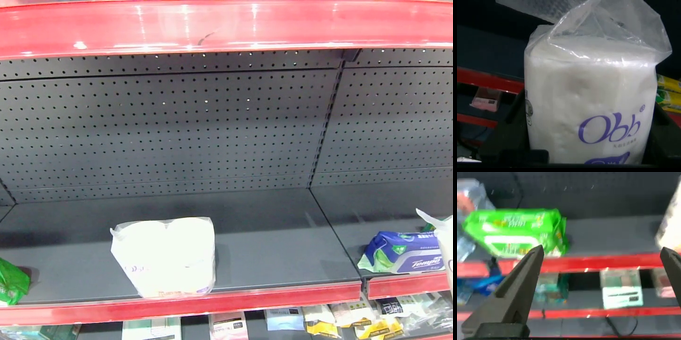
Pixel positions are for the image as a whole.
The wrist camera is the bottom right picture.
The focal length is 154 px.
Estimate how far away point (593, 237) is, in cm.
41.2
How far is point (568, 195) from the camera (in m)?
0.52
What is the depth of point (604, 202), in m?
0.49
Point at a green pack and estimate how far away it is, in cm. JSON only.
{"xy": [512, 231], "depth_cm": 29.8}
